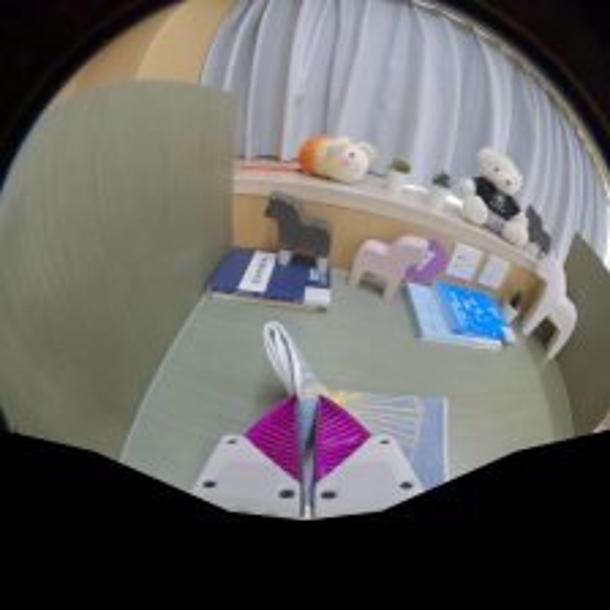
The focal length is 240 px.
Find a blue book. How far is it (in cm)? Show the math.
Pixel: (249, 273)
Edge pixels: (220, 271), (328, 284)
Apparent span = sqrt((328 - 220)^2 + (284 - 271)^2) = 109 px
Physical span: about 22.2 cm
Depth = focal length * physical span / apparent span = 240 * 22.2 / 109 = 48.9 cm
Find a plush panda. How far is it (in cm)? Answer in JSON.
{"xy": [491, 202], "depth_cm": 43.9}
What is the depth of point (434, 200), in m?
0.49
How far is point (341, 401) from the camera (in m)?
0.30
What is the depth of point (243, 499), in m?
0.06
